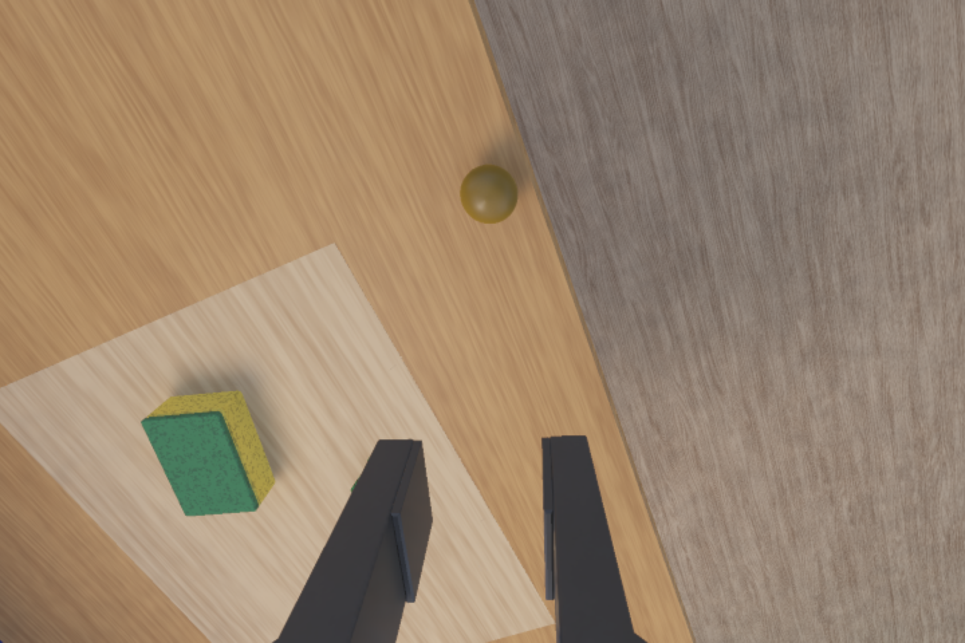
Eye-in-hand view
How far must you still advance to be level with the sponge at pixel (211, 453)?

276 mm

Where's point (170, 83) relative to you, gripper frame, all three ways?

left 234 mm; up 60 mm; forward 320 mm

Estimate how much forward motion is left before the fingertips draw level with the ball at pixel (488, 193).

275 mm

is it lined up with the ball at pixel (488, 193) within 9.6 mm or not
Answer yes or no.

no

